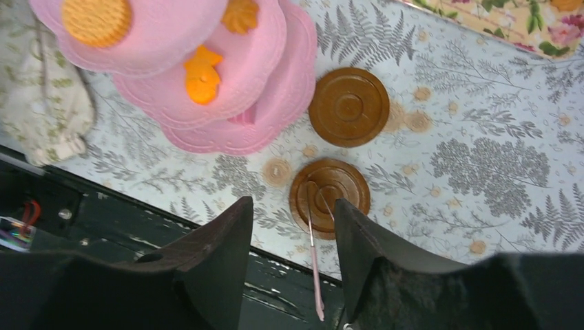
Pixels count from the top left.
Query: From the camera's view, which side of the gripper, right or left, is the same side the yellow biscuit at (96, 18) is on?
Result: left
Query: To slide the yellow biscuit toward the centre of the photo, which side of it should I push, left or right?
Result: left
